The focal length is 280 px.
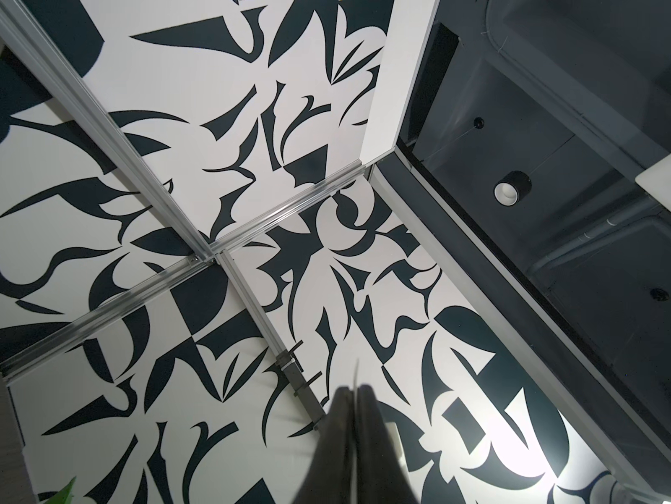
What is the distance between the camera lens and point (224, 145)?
0.545 meters

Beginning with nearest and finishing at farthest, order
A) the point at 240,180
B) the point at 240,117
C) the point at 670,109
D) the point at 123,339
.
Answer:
the point at 240,117
the point at 240,180
the point at 123,339
the point at 670,109

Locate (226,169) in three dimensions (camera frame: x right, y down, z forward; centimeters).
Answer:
(-22.7, -16.4, 59.7)

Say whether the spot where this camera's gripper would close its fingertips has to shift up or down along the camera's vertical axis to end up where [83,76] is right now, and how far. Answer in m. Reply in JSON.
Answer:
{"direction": "up", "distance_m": 0.245}

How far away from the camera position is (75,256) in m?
0.547

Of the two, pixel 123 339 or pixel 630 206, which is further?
pixel 630 206

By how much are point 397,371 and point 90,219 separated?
697 mm

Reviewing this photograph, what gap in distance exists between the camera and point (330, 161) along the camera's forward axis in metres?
0.813

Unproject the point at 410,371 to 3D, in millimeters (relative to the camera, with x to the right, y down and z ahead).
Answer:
(191, 281, 708)

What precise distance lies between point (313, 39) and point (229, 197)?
0.362 meters

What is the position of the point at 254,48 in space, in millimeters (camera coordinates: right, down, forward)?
(-125, -296, 434)

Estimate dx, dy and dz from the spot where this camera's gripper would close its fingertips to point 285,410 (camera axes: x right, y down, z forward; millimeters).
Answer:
(-117, 290, 563)

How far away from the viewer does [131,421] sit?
0.637m

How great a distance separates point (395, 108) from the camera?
0.810 meters

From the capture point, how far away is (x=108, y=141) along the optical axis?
395 mm

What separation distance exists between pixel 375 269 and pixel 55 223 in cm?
66.4

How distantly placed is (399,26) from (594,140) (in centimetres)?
163.8

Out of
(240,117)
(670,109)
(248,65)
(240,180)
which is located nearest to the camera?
(248,65)

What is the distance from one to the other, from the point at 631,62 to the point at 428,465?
218.1cm

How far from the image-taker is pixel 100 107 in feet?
1.196

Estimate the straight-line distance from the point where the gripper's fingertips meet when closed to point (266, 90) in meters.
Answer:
0.535

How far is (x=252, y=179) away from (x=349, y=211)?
320mm

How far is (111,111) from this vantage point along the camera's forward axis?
0.394 metres

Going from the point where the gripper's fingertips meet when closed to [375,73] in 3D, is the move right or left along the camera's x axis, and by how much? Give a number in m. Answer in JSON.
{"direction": "right", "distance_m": 0.089}

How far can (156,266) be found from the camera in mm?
706

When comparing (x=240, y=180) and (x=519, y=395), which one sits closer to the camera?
(x=240, y=180)
